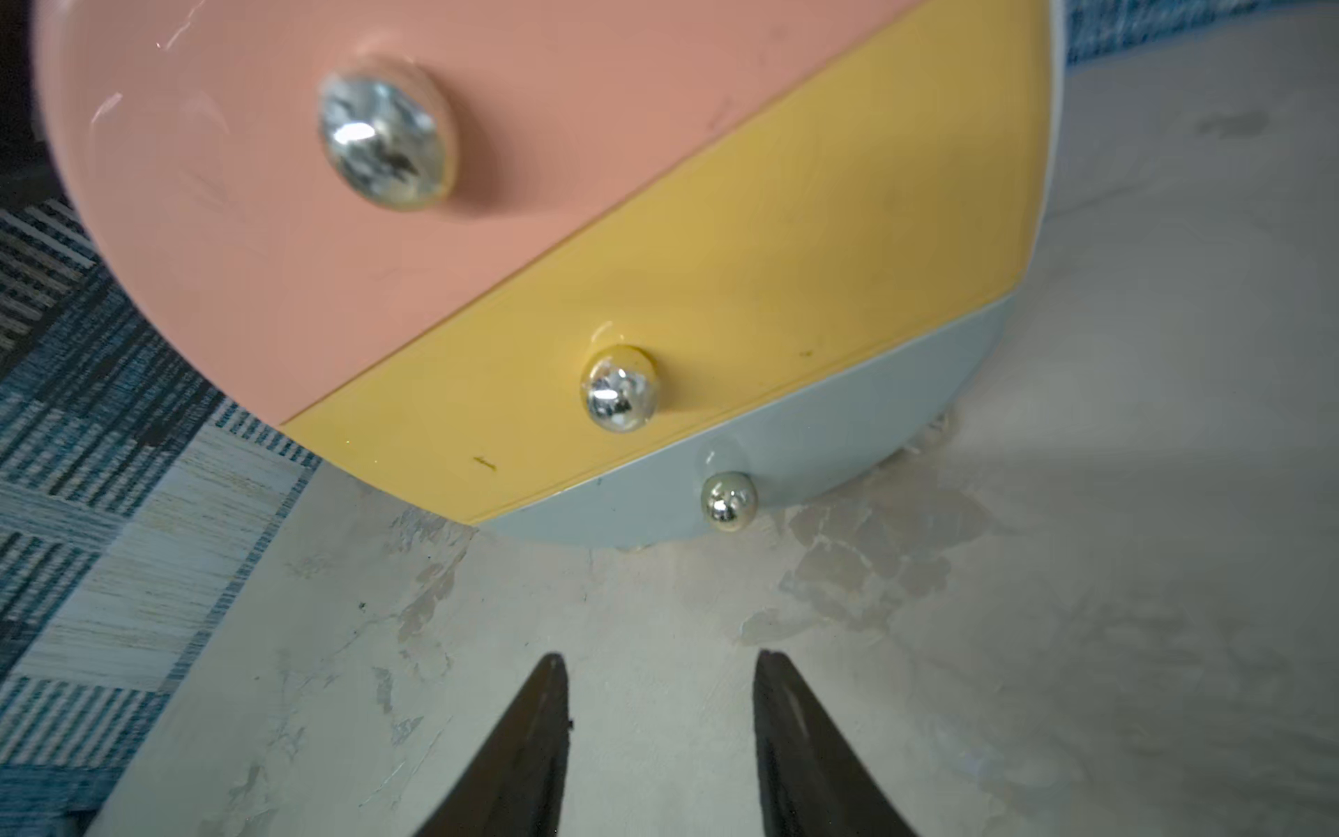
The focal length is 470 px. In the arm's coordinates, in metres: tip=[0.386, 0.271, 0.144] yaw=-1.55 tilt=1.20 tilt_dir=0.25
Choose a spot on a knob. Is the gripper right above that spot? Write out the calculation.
Knob: at (621, 385)
Where the gripper would land: (834, 749)
Offset right in the picture ≈ 0.002 m
Offset up in the picture ≈ 0.056 m
Picture right, in the arm's axes = (cos(yaw), sin(yaw)) = (cos(-1.55), sin(-1.55)) = (0.021, -1.000)
Picture up, in the arm's axes = (-sin(yaw), cos(yaw)) = (1.000, 0.021)
Move = offset right · picture right + offset up · picture up = 0.002 · (0.021, -1.000) + 0.056 · (1.000, 0.021) = (0.056, -0.001) m
Goal = tip + move = (0.386, 0.271) + (0.056, -0.001) = (0.442, 0.270) m
Distance to move = √(0.056² + (-0.001)²) = 0.056 m
Lined up (within 0.02 m)? 0.056 ≥ 0.02, so no
